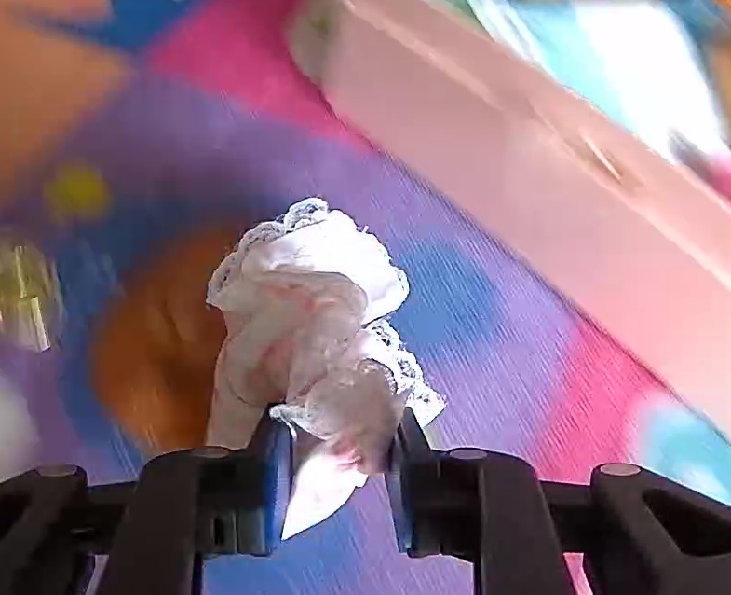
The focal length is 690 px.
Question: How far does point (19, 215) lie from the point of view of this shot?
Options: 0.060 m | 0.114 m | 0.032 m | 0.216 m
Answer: 0.216 m

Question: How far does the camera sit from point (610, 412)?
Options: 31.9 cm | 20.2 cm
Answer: 20.2 cm

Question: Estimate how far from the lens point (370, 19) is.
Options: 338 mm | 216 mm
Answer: 216 mm

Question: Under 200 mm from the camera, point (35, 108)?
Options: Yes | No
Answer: No

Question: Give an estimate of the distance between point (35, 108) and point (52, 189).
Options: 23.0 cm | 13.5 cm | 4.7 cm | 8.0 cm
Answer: 4.7 cm

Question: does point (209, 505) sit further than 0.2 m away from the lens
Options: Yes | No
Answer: No

